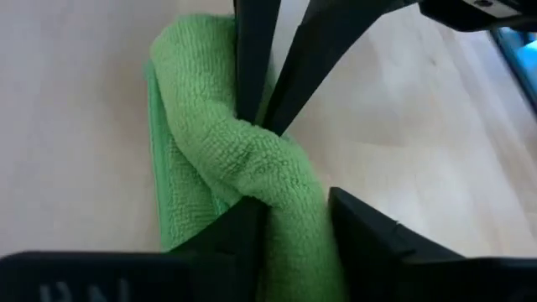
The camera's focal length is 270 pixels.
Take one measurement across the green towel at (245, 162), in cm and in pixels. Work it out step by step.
True span ≈ 6.0 cm
Opposite edges: (156, 182), (301, 150)
Span in pixels = √((301 − 156)² + (182 − 150)²) = 148 px
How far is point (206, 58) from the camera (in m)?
0.11
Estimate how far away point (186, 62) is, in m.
0.11
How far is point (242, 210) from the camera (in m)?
0.08
